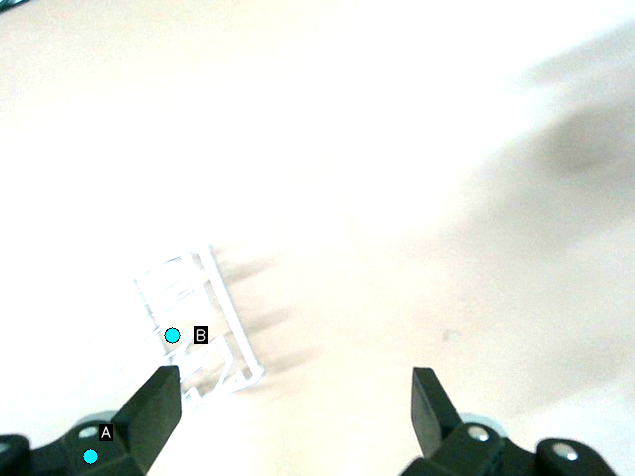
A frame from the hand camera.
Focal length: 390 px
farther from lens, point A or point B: point B
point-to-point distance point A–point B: 0.56 m
